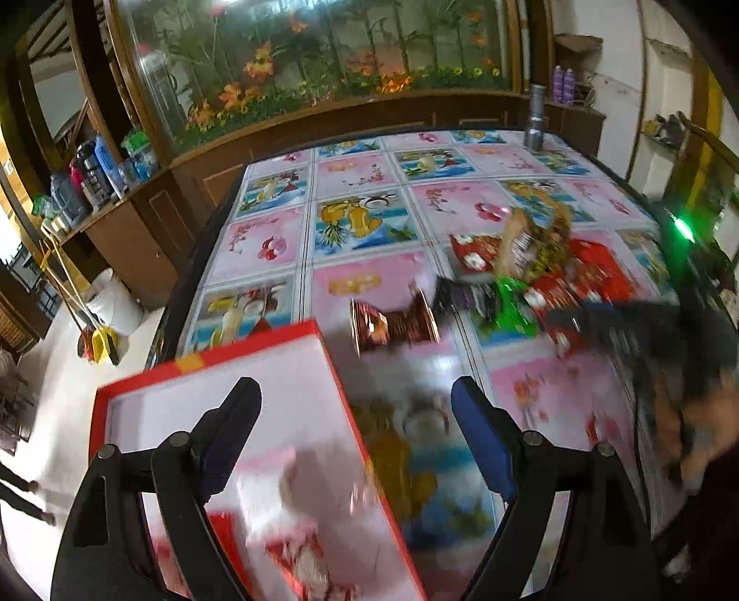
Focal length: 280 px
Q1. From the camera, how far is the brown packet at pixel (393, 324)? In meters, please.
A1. Approximately 0.230 m.

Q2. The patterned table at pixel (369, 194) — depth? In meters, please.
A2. About 0.403 m from the camera.

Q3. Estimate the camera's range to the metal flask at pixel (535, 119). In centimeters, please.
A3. Looks like 41.9 cm.

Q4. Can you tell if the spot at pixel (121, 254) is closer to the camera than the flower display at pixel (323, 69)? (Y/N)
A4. N.

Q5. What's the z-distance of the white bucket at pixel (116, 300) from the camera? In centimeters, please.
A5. Roughly 126.7 cm.

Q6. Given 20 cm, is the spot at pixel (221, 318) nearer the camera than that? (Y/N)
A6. N.

